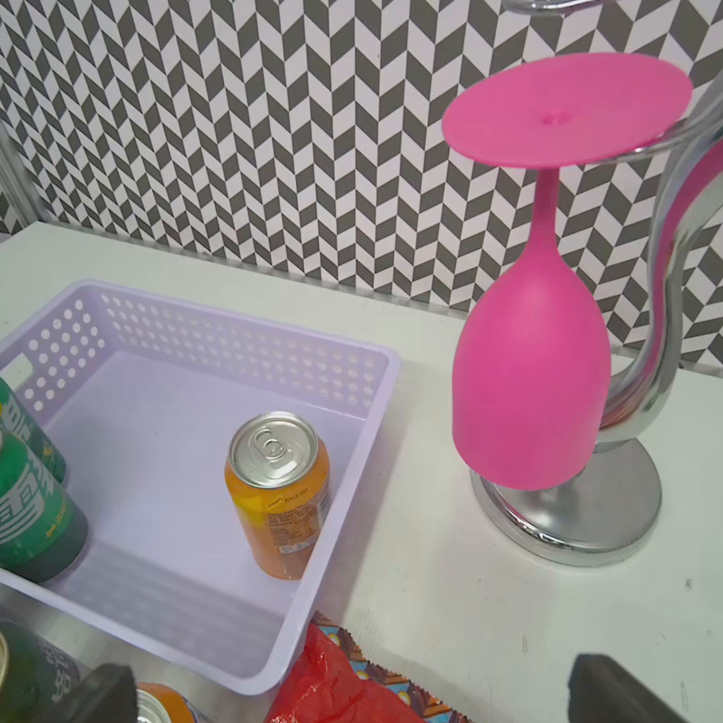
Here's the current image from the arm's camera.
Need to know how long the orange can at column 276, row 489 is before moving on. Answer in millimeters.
It measures roughly 115 mm.

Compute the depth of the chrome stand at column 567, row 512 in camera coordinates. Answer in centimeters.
About 34.2 cm from the camera.

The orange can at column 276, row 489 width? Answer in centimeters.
Maybe 6.0 cm.

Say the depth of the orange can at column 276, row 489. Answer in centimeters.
The orange can at column 276, row 489 sits about 26.4 cm away.

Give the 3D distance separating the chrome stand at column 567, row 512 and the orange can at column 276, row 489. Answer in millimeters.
Just about 228 mm.

